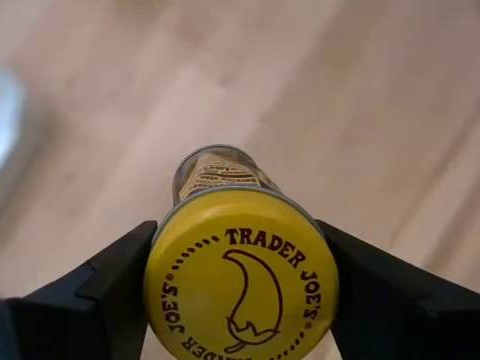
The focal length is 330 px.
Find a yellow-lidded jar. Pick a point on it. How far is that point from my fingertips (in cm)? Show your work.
Where the fingertips would meet: at (229, 239), depth ≈ 11.0 cm
Yellow-lidded jar: at (242, 283), depth ≈ 7.3 cm
Ahead = object depth - fingertip depth = 7.3 - 11.0 = -3.7 cm
Right of the fingertips ≈ 0.0 cm
Down from the fingertips ≈ 0.4 cm
Distance = sqrt(ahead^2 + right^2 + down^2) = sqrt((-3.7)^2 + 0.0^2 + 0.4^2) = 3.7 cm
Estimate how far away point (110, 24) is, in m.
0.317
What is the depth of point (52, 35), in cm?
31.2
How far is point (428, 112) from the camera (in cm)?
34.6
